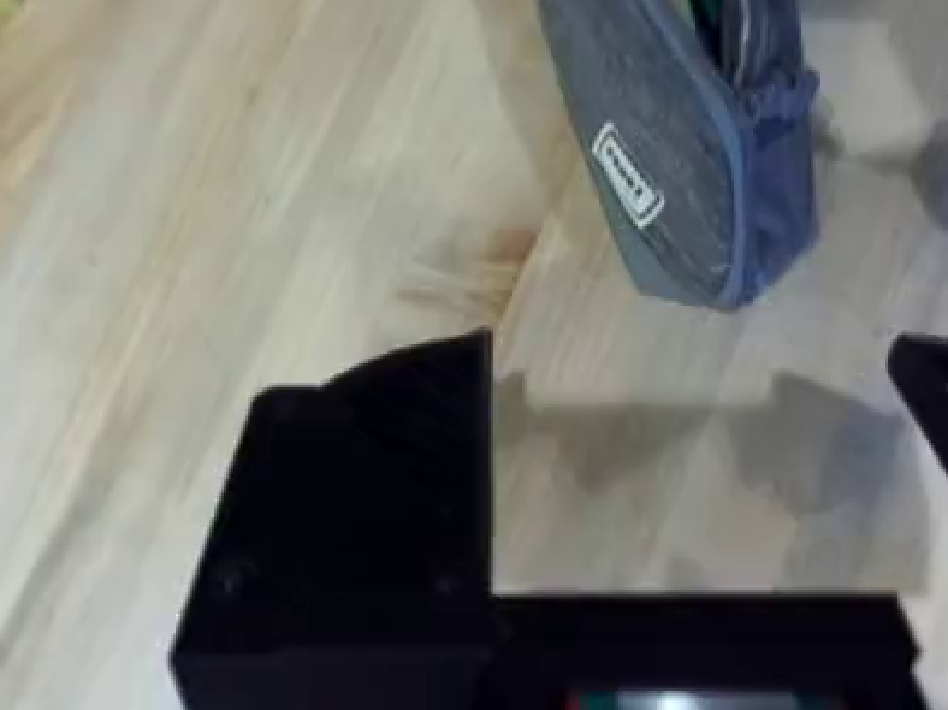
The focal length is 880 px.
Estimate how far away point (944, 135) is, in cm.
35.7
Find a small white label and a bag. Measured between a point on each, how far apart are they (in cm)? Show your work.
Small white label: pixel (634, 188), depth ≈ 32.2 cm
Bag: pixel (686, 121), depth ≈ 28.0 cm
Offset across the image ≈ 2.0 cm
Depth offset = 32.2 − 28.0 = 4.2 cm
Straight-line distance = √(offset across the image² + depth offset²) = √(2.0² + 4.2²) = 4.7 cm
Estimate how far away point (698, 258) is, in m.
0.313
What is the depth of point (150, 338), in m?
0.378
